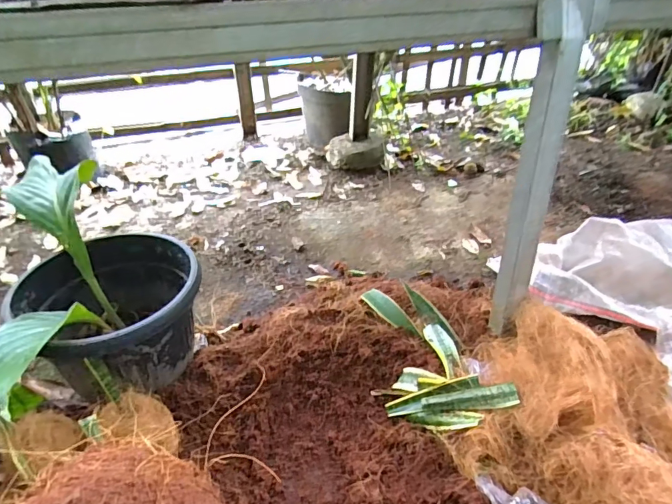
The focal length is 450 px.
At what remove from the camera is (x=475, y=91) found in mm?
2276

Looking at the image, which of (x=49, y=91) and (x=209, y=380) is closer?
(x=209, y=380)

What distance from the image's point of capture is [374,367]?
94.9 cm

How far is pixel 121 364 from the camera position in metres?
0.779

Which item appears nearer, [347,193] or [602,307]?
[602,307]

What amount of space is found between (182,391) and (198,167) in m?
1.117

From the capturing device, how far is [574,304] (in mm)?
1071

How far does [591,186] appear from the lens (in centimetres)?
156.2

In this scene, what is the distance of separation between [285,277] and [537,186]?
0.675 m

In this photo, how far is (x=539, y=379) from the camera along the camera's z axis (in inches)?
31.80

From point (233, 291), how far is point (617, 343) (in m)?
0.885

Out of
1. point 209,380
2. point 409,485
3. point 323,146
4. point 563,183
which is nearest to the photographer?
point 409,485

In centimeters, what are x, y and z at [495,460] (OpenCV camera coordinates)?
(25.4, 33.1, 71.7)

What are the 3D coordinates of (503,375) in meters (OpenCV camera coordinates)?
(0.312, 0.231, 0.842)

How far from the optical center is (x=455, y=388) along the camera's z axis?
2.695 feet

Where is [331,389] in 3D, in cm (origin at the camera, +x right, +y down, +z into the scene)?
(-1.0, 27.8, 91.7)

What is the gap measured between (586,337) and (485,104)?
5.765 feet

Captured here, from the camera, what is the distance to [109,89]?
5.574ft

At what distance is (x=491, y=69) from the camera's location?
7.339 feet

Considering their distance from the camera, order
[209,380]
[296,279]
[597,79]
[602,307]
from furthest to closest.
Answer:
[597,79]
[296,279]
[602,307]
[209,380]

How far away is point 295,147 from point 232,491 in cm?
147.3

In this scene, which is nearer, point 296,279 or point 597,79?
point 296,279

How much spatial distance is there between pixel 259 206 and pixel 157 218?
334 mm
